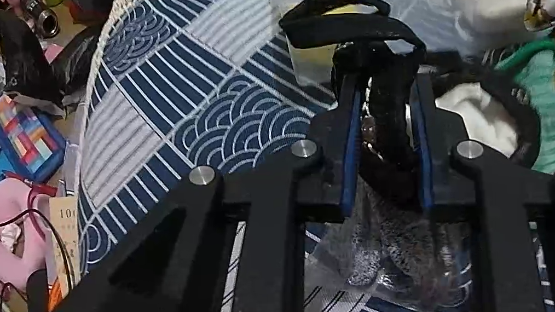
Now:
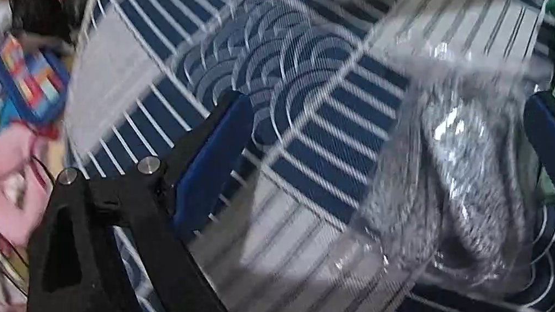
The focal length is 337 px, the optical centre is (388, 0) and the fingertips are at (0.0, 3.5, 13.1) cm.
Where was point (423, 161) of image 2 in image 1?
[365, 205]
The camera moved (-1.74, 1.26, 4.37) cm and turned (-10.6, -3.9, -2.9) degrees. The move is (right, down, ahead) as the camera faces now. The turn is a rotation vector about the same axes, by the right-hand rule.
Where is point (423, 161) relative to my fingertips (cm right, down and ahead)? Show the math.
Same point in image 1: (365, 205)
Lens distortion: too large to triangulate
Estimated depth ≈ 11.1 cm
Right of the camera ≈ 1.3 cm
Down from the camera ≈ 5.8 cm
From the fingertips = (right, down, depth) - fingertips = (1.3, 5.8, 11.1) - (0.0, 3.5, 13.1) = (1.3, 2.3, -2.0) cm
Would closing now pinch that exact spot? maybe
